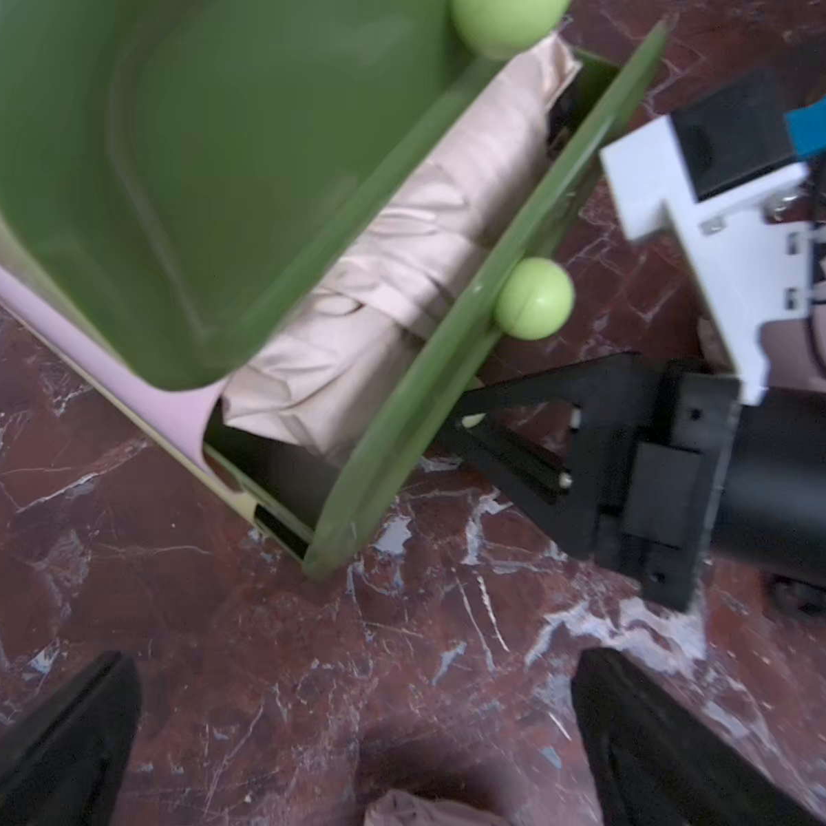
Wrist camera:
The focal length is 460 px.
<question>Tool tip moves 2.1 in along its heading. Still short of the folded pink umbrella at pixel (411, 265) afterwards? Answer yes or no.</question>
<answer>Yes.</answer>
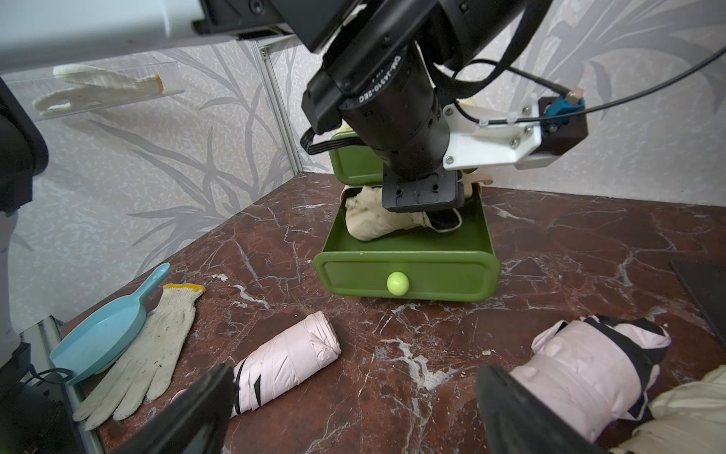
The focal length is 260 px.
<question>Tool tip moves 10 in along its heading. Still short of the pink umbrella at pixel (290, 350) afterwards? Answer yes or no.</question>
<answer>No.</answer>
